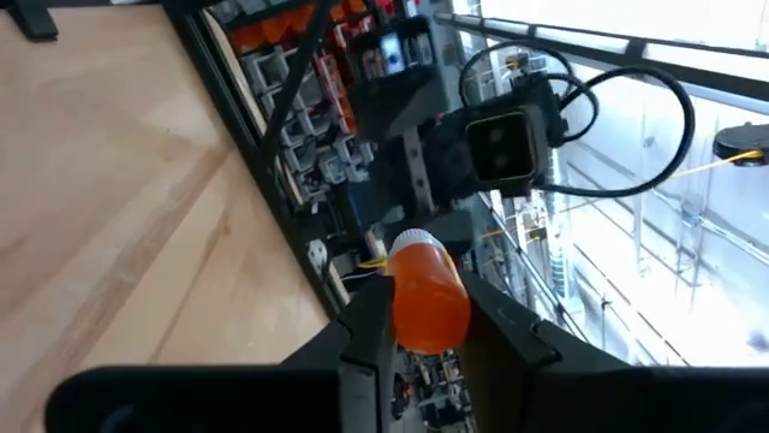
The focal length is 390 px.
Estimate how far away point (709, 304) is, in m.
3.036
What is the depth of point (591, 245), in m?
4.252
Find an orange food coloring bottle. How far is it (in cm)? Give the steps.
Pixel: (428, 300)
Edge pixels: (394, 295), (464, 287)
Size in the image = √((464 − 394)² + (295 − 287)²) = 70 px
Actual size ≈ 1.6 cm
Distance from the camera = focal length × actual size / size in the image = 390 × 1.6 / 70 = 8.9 cm
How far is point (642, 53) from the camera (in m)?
1.829
